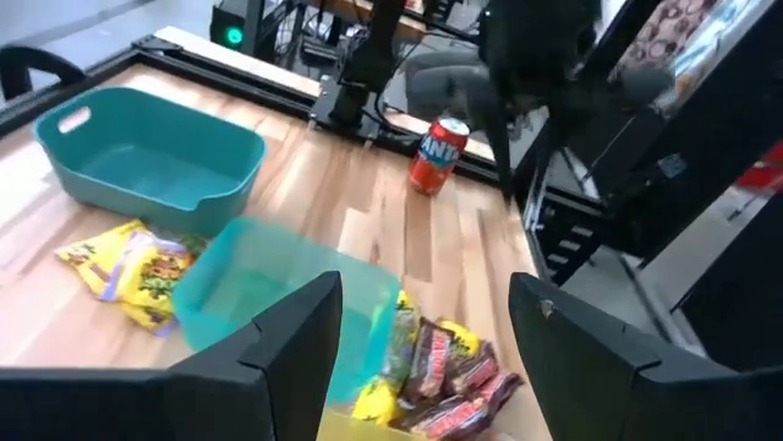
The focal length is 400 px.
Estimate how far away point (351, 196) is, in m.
0.609
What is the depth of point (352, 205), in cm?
59.4
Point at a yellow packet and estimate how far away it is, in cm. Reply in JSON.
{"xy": [376, 409], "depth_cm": 34.6}
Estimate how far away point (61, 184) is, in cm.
43.6
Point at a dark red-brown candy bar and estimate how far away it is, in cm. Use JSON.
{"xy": [436, 337], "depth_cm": 41.9}
